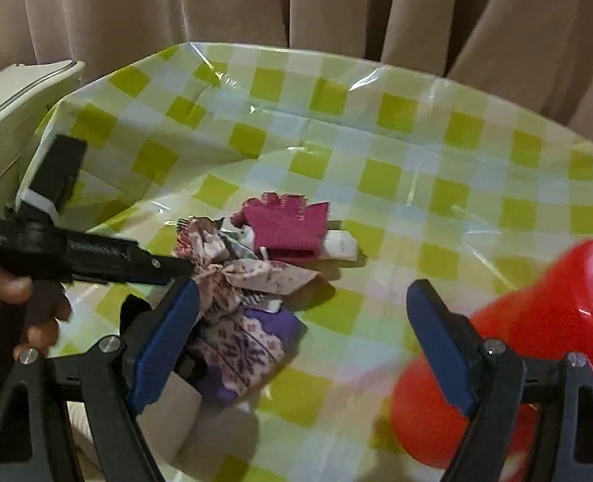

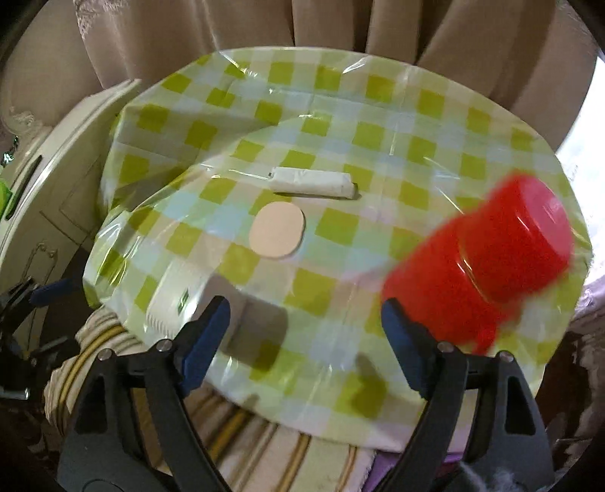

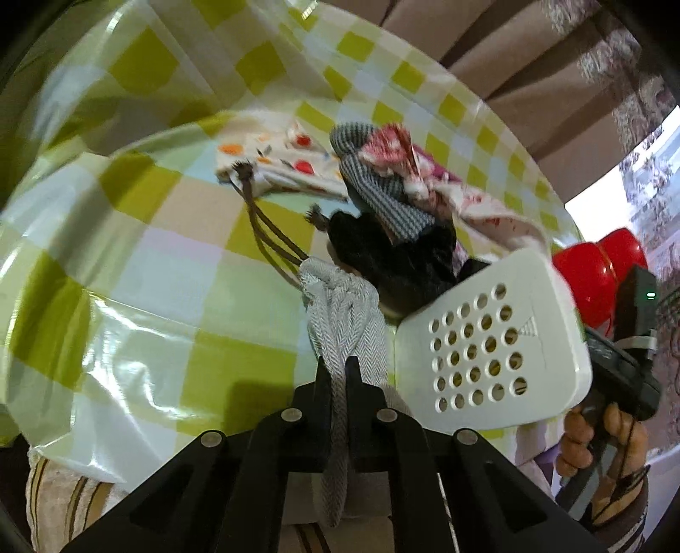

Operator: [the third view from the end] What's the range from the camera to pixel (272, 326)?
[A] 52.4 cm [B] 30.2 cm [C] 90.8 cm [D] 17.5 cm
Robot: [B]
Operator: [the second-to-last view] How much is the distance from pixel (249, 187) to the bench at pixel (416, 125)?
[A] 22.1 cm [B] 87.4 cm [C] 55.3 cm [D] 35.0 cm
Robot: [D]
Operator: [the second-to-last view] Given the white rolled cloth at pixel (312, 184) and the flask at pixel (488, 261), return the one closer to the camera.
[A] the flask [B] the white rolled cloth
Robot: [A]
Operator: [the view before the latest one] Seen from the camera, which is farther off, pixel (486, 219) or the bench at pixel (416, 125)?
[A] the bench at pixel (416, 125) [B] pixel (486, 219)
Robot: [A]
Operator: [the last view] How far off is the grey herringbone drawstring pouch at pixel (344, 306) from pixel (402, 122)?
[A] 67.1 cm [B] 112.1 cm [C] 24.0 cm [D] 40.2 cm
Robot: [D]
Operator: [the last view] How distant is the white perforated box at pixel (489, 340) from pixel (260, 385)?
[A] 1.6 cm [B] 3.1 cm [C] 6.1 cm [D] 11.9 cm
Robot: [D]
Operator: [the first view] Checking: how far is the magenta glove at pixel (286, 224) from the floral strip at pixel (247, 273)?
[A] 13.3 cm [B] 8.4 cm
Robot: [B]
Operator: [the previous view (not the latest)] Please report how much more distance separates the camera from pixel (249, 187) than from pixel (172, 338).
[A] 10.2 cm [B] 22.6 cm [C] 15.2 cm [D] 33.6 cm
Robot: [B]
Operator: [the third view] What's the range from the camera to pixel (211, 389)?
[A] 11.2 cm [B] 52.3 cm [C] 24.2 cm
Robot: [A]
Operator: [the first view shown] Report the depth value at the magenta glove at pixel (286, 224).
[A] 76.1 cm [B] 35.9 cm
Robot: [B]
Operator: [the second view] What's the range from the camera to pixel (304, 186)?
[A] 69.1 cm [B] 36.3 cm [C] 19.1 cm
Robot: [B]
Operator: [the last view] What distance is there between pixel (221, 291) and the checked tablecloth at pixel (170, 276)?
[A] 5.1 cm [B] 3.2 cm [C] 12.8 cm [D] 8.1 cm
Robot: [B]
